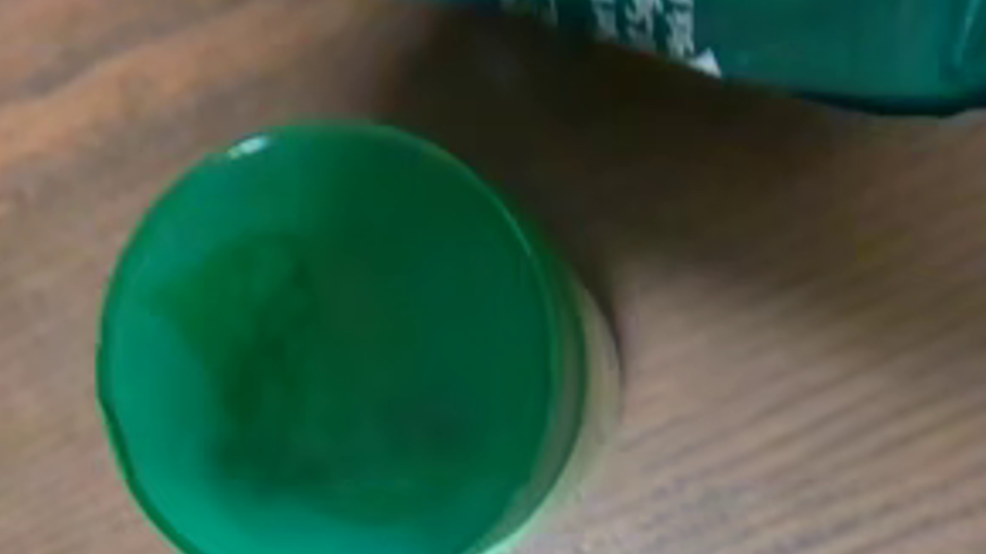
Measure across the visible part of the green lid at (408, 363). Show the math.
Real span ≈ 6.6 cm
Edge pixels: (100, 363), (579, 363)
Apparent span = 579 - 100 = 479 px
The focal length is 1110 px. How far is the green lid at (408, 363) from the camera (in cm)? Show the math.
Distance from the camera = focal length · real span / apparent span = 1110 · 6.6 / 479 = 15.3 cm
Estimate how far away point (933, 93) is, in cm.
17.3
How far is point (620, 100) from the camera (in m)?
0.223
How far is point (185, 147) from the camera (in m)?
0.240
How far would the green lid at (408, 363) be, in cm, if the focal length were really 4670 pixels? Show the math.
Distance from the camera = focal length · real span / apparent span = 4670 · 6.6 / 479 = 64.3 cm
